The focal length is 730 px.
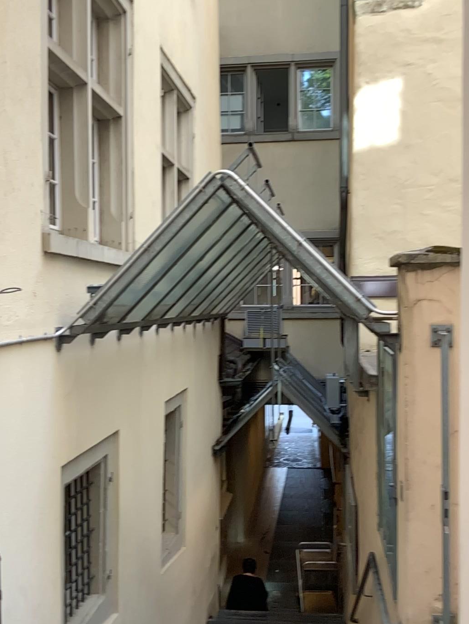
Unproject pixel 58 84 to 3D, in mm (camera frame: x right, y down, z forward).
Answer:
(-1002, -1298, 4181)

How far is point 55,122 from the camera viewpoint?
4.08m

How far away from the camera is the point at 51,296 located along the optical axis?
12.8ft

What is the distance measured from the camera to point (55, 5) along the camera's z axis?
4181mm

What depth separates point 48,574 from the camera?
12.5 feet

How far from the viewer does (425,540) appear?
3.41m

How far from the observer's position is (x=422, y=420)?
3376mm

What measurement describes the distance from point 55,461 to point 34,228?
1.25 metres

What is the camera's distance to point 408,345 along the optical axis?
3401mm

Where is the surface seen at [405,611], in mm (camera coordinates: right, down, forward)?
(812, 1429, 3445)

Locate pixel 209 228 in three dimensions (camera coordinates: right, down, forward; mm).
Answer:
(-150, -505, 4408)

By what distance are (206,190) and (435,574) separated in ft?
7.38

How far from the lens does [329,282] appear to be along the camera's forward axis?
3.95 meters

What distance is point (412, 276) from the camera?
3405 mm

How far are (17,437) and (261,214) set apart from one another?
5.43ft

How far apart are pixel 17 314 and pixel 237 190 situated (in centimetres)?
130
